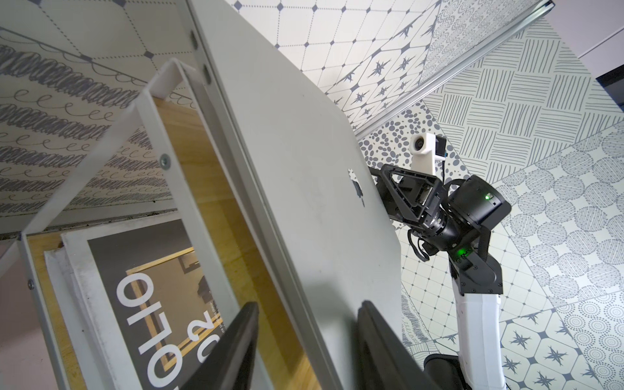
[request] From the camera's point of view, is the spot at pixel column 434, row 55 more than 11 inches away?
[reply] yes
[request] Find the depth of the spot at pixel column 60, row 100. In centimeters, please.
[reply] roughly 19 centimeters
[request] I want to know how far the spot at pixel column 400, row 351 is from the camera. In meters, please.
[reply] roughly 0.07 meters
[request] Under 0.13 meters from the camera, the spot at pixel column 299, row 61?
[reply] no
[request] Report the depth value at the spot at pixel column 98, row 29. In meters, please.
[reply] roughly 0.16 meters
